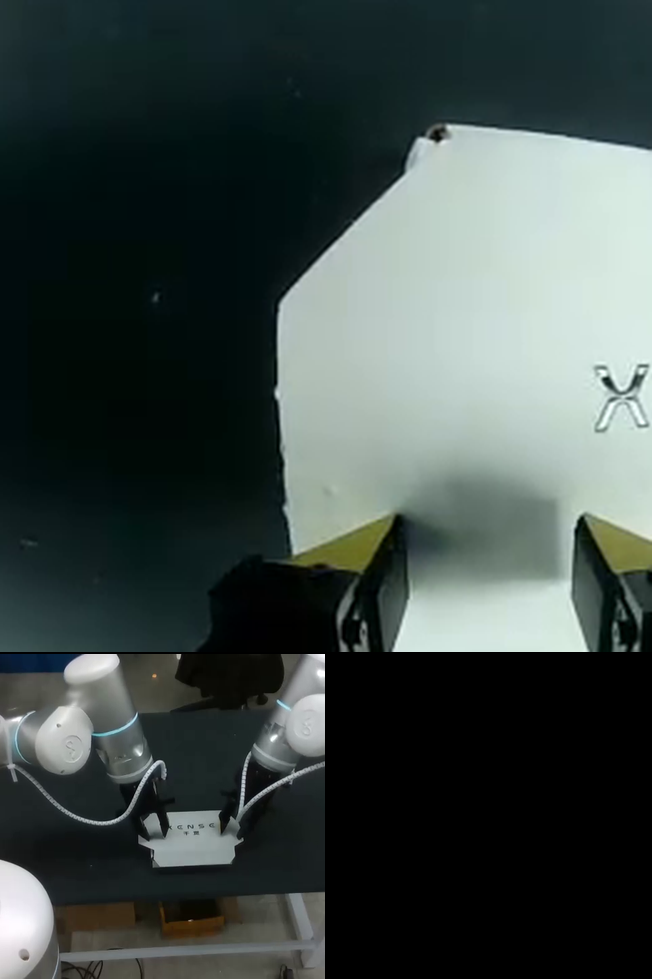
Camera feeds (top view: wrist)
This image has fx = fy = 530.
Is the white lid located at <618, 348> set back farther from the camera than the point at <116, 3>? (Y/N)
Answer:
N
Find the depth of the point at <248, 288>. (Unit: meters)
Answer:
0.158m
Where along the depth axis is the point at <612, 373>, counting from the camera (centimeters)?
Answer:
12.8cm
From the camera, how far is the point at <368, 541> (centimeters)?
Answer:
11.2cm
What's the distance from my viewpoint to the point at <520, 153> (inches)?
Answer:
5.2in
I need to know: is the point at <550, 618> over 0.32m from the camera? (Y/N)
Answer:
N
